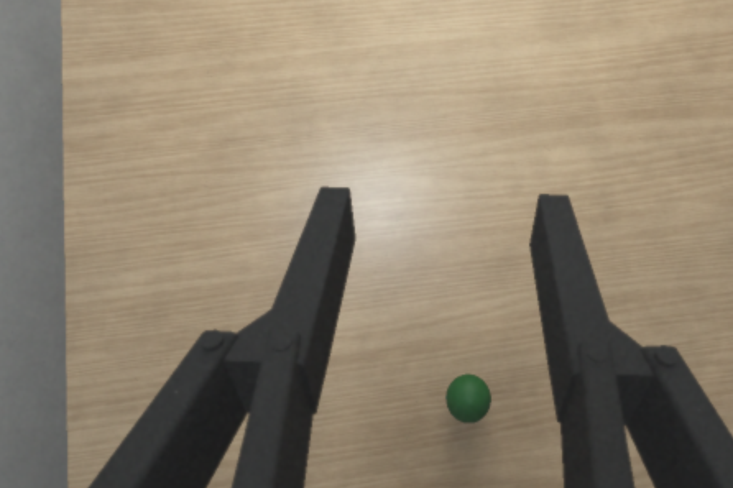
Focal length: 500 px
* **sideways move to the ball at (469,398):** right by 0.8in
* **lateral gap from the gripper to the surface at (73,347):** left by 12.9in
* **Euclidean distance to the surface at (283,12) from fingertips:** 16.5in
* **the surface at (515,43) distance (gripper tips):** 15.6in
* **lens-to-surface at (73,347) distance:** 17.4in
